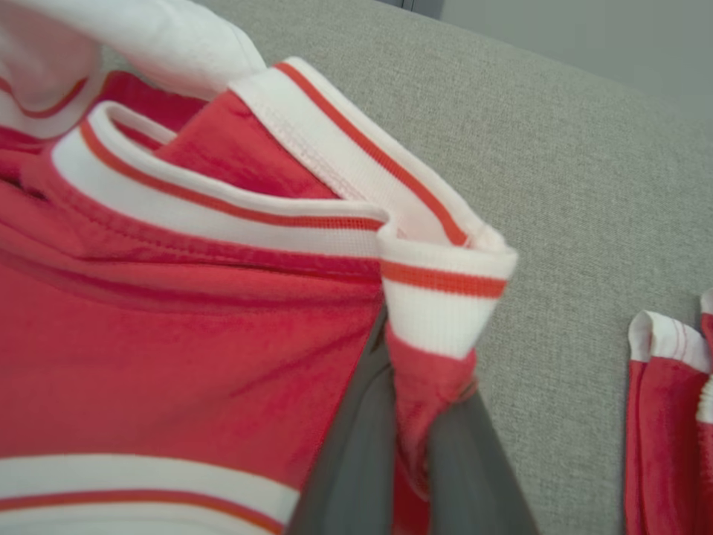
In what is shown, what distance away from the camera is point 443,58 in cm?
21.3

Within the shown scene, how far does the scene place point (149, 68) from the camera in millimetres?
131

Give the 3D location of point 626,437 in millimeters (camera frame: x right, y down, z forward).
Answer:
(99, 63, 123)

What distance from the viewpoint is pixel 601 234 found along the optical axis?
0.532ft

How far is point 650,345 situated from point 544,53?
1.735 ft

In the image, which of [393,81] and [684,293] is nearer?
[684,293]

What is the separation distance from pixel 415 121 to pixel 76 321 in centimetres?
15.8

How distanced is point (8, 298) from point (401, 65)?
0.199 meters

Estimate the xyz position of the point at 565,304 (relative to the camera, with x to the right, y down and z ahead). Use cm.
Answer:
(8.7, 1.6, 14.4)

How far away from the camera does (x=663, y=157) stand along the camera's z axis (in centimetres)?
19.6

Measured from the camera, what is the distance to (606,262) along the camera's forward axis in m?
0.156

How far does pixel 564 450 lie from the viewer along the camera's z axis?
0.121m

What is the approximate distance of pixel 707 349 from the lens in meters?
0.134

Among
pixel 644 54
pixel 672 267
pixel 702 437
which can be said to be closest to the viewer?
pixel 702 437

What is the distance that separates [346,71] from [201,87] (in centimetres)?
8.2

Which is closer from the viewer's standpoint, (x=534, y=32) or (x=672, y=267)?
(x=672, y=267)

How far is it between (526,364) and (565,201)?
87 mm

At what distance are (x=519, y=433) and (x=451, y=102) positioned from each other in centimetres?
16.2

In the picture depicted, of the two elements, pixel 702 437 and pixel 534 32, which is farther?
pixel 534 32

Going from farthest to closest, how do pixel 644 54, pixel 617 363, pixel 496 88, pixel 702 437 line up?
pixel 644 54 > pixel 496 88 > pixel 617 363 > pixel 702 437

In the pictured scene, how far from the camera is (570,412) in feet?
0.415

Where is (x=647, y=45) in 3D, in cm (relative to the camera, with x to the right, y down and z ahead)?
(39.2, -30.1, 44.3)

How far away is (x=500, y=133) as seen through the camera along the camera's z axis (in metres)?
0.185
